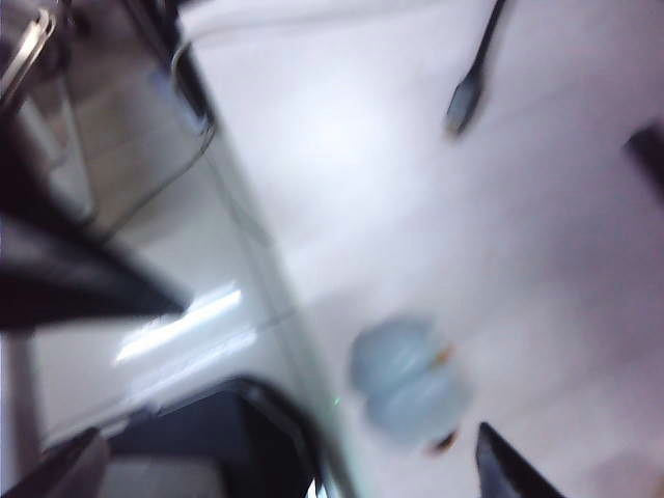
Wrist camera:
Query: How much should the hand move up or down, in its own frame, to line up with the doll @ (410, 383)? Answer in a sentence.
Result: It's 0.030 m down in the gripper's frame.
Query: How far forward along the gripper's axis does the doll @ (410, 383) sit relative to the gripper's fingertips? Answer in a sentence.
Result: I'd say 0.041 m.
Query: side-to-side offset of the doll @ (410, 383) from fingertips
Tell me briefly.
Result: Just about 0.030 m right.
